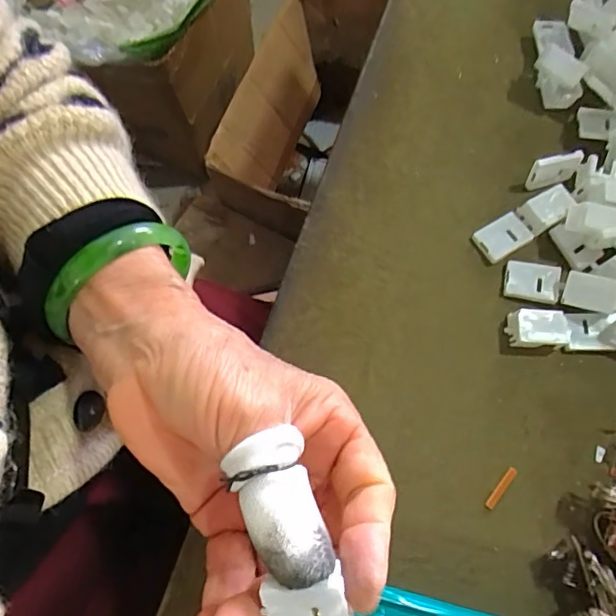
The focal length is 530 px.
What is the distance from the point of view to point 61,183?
24.7 centimetres

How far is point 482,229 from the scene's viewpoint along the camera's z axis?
0.282 m

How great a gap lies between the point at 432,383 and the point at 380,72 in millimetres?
186

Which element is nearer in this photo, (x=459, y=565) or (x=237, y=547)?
(x=237, y=547)

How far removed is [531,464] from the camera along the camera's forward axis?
0.250 metres

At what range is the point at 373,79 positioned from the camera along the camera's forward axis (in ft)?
1.027

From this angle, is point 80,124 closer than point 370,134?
Yes

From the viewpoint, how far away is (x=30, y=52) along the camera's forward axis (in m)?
0.269

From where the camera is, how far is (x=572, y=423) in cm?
25.7

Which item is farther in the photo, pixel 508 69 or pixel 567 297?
pixel 508 69

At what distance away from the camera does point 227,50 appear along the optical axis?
0.978 meters

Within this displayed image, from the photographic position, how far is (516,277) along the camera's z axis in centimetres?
27.4

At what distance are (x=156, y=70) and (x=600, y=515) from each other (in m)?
0.817

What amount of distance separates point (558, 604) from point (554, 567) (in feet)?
0.053

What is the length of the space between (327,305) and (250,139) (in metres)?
0.601

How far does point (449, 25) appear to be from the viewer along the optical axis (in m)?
0.332

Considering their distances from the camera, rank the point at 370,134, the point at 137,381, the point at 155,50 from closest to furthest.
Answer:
1. the point at 137,381
2. the point at 370,134
3. the point at 155,50

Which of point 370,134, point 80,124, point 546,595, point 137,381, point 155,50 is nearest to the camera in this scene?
point 137,381

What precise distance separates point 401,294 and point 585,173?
0.125 m

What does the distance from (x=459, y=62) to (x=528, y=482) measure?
0.243m

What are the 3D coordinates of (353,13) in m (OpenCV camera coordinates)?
(0.072, -0.472, 0.846)

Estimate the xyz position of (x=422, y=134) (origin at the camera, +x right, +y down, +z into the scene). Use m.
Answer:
(0.065, -0.098, 0.298)

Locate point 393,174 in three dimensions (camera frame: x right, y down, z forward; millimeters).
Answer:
(47, -74, 292)
